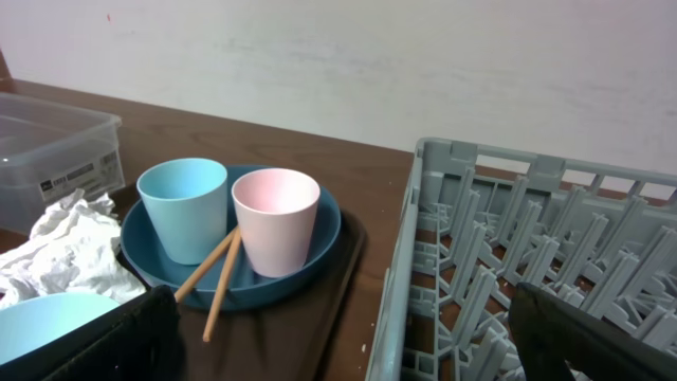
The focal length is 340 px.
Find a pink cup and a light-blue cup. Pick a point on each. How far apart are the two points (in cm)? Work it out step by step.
Pink cup: pixel (276, 192), depth ≈ 32.7 cm
Light-blue cup: pixel (182, 186), depth ≈ 33.2 cm
Offset across the image ≈ 9.3 cm
Depth offset = 33.2 - 32.7 = 0.5 cm
Straight-line distance = √(offset across the image² + depth offset²) = √(9.3² + 0.5²) = 9.3 cm
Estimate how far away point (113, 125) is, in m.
0.380
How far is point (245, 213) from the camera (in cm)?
27.2
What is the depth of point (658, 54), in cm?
43.9
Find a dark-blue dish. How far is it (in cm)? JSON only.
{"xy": [255, 290], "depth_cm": 26.5}
